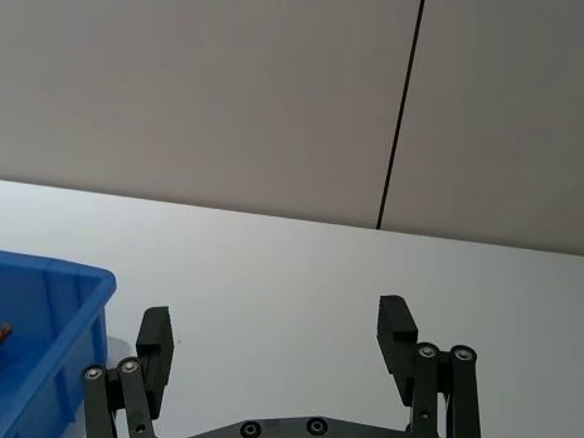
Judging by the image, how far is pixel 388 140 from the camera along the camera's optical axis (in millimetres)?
527

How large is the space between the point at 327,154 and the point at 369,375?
246mm

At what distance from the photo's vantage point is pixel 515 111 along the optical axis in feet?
1.645

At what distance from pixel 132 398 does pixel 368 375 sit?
0.889ft

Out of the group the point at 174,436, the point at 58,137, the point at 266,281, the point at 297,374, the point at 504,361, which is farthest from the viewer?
the point at 58,137

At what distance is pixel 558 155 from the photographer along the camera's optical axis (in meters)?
0.520

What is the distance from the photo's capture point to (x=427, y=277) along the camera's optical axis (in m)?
0.497

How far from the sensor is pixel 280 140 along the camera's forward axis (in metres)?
0.538

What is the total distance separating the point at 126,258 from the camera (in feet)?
1.569

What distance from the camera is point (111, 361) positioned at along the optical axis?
1.208ft

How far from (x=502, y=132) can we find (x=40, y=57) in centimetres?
49.5

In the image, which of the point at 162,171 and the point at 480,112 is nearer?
the point at 480,112

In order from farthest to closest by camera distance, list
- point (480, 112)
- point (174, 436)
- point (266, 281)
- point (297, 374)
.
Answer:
point (480, 112)
point (266, 281)
point (297, 374)
point (174, 436)

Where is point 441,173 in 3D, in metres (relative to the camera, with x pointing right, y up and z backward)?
(0.159, 0.050, -0.541)

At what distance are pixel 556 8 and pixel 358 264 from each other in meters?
0.299

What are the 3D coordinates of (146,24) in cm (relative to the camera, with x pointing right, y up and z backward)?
(-14.8, 19.9, -48.6)

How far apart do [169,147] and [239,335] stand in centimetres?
24.9

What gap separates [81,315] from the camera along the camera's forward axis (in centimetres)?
30.3

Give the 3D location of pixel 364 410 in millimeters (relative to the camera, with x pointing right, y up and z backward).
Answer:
(50, -134, -357)

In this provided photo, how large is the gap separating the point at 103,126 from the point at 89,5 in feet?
0.430

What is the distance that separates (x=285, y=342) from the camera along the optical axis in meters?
0.405

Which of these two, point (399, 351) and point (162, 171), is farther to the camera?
point (162, 171)

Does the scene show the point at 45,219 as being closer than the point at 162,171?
Yes
